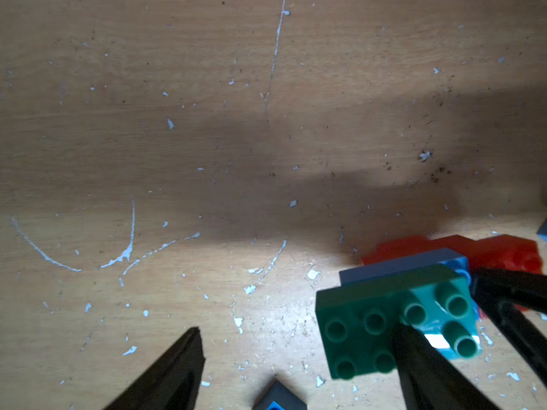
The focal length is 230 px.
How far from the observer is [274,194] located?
17.0 cm

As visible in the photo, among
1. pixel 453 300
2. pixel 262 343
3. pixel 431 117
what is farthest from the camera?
pixel 262 343

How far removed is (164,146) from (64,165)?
0.077m

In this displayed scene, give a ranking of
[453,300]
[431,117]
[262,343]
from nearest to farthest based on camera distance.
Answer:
[453,300]
[431,117]
[262,343]

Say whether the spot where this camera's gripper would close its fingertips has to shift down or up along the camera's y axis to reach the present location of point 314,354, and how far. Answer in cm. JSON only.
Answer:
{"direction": "down", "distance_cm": 5.6}

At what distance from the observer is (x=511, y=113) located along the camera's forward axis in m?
0.148

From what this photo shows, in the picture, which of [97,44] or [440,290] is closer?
[440,290]

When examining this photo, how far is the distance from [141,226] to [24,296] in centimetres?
10.8

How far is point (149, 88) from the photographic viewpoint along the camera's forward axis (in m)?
0.176

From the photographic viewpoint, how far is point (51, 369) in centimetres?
19.8

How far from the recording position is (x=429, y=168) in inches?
6.15

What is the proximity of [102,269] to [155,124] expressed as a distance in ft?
0.364

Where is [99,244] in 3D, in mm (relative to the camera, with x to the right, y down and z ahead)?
(-131, 28, 187)

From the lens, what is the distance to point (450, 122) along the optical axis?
0.502ft

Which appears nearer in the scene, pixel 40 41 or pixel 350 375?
pixel 350 375

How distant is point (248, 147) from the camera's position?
0.170 m

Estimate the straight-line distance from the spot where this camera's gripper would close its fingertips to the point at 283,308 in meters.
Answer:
0.083

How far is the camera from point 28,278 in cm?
19.5

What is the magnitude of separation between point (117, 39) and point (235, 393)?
0.865 feet

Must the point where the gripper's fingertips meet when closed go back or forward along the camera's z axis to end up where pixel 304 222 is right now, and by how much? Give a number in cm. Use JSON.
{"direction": "forward", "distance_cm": 7.4}

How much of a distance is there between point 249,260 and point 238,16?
16.4 cm

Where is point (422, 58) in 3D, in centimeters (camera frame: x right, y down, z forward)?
(10.5, -9.6, 15.3)

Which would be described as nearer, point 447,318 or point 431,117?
point 447,318

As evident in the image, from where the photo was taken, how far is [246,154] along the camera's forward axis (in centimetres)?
17.0

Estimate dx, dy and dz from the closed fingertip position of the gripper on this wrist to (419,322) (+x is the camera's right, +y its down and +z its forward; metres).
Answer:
(0.045, -0.011, -0.015)

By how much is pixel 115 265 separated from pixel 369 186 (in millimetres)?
199

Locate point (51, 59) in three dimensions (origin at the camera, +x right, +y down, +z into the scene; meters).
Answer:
(-0.159, -0.099, 0.183)
